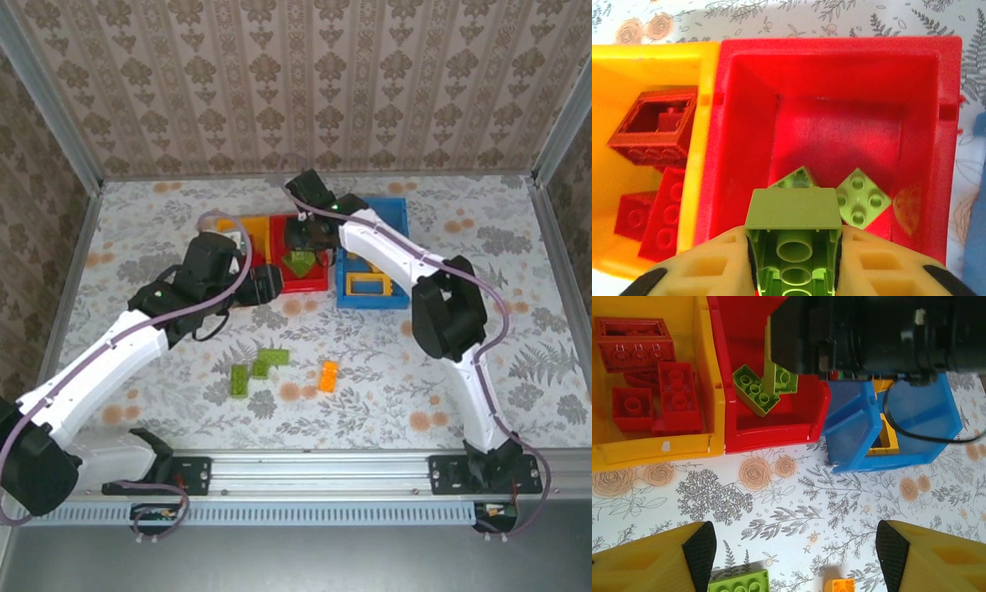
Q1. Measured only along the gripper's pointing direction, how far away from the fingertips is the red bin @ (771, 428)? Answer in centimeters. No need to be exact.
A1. 18 cm.

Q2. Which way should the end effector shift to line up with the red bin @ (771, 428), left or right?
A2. Left.

